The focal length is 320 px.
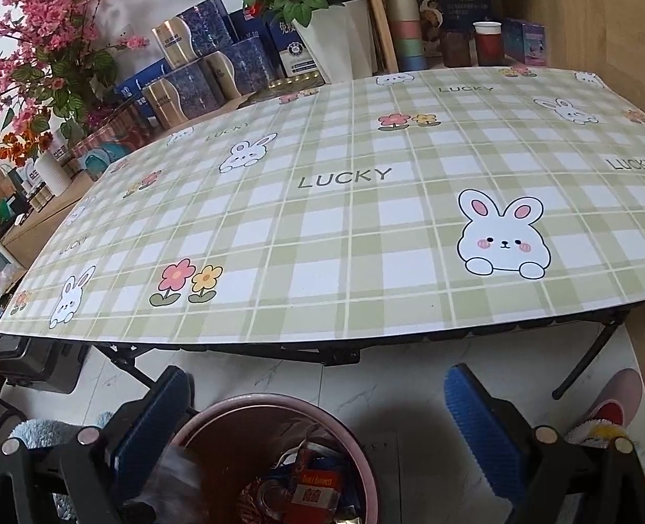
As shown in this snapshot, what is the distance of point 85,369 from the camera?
0.893m

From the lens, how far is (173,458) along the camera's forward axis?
0.987 ft

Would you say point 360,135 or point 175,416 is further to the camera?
point 360,135

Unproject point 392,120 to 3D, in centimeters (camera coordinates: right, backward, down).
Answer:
(9.0, -37.6, -18.1)

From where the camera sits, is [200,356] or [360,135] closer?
[360,135]

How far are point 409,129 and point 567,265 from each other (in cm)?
24.6

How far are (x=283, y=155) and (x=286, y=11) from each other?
1.147 feet

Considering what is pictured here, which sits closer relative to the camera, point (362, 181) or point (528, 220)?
point (528, 220)

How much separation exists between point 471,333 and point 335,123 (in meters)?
0.342

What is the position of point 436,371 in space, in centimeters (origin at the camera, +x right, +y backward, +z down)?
(24.4, -62.6, 23.0)

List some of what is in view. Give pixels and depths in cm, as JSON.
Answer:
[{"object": "bench", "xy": [369, 216], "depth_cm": 25.8}, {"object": "bin", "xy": [275, 409], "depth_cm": 33.9}]

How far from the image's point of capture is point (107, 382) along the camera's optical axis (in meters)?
0.829

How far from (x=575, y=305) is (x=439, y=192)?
146 mm

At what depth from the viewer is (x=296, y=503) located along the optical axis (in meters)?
0.321

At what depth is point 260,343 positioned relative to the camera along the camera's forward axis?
0.202m

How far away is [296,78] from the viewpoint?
789 millimetres

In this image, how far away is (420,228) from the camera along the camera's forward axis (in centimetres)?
23.3

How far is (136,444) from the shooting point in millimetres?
66
